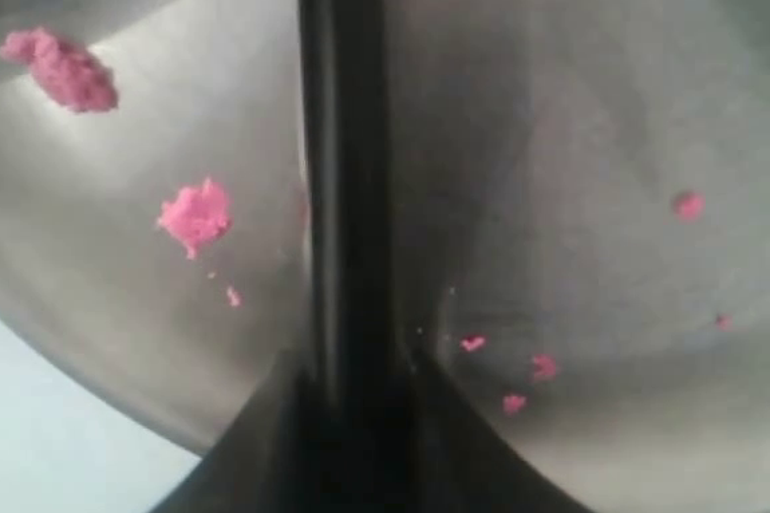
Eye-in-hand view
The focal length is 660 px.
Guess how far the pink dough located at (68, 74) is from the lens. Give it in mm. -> That's 123 millimetres.
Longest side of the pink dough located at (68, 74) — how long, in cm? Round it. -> It's about 2 centimetres long.
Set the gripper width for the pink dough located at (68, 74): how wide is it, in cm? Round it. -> 1 centimetre, roughly.
